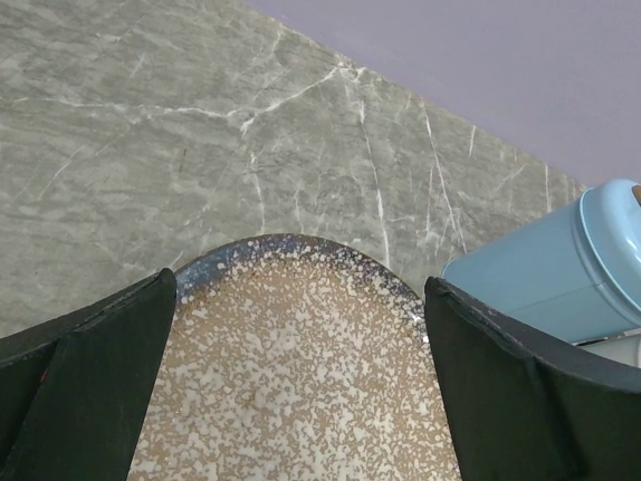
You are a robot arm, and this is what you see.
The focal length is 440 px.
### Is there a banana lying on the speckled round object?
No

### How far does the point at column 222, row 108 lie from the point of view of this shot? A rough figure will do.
364 mm

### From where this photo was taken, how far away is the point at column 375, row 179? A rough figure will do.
429 mm

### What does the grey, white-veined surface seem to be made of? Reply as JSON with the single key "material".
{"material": "marble or marble-look stone"}

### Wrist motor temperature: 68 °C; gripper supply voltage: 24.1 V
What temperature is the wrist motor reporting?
68 °C

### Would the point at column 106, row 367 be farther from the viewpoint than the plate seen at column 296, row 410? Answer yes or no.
no

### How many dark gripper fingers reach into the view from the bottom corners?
Two

